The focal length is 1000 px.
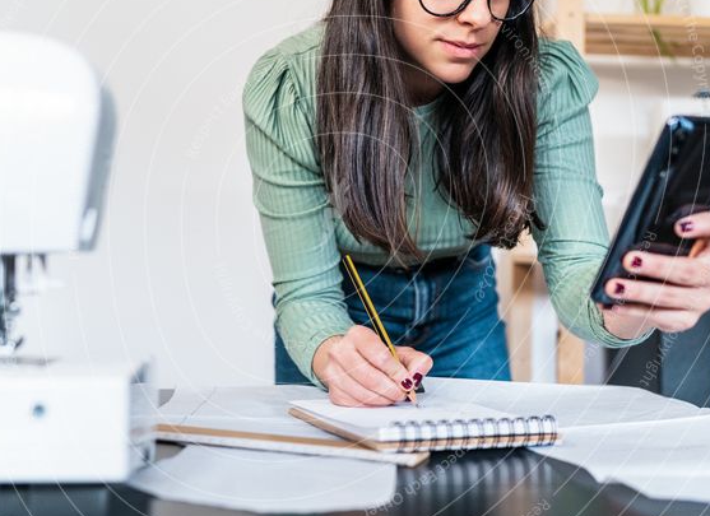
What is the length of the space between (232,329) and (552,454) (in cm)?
96

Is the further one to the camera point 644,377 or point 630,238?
point 644,377

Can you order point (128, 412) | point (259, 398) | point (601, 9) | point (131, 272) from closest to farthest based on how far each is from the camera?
point (128, 412), point (259, 398), point (131, 272), point (601, 9)

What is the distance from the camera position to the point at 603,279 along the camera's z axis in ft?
2.22

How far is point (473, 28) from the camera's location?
3.01ft

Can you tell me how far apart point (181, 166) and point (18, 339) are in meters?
0.95

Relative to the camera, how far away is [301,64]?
1.00 meters

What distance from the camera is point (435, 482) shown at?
0.59 meters

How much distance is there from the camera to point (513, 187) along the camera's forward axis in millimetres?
1008

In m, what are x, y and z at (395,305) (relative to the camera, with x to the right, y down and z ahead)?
(0.05, 0.05, 1.14)

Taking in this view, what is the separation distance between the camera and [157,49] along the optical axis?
149 centimetres

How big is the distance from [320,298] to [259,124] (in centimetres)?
18

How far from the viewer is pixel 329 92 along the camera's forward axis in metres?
0.98

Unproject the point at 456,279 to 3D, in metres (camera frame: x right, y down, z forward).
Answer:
(0.12, 0.02, 1.16)

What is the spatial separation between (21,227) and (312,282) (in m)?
0.40

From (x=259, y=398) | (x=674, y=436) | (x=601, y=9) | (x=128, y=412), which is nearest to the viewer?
(x=128, y=412)

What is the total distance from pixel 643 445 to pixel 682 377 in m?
0.87

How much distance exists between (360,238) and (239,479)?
0.47m

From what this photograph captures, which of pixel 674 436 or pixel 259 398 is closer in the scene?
pixel 674 436

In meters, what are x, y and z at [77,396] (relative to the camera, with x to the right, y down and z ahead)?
(-0.15, 0.08, 0.55)

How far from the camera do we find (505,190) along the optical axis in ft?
3.31

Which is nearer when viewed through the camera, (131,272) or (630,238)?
(630,238)

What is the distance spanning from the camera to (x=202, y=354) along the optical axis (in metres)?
1.48
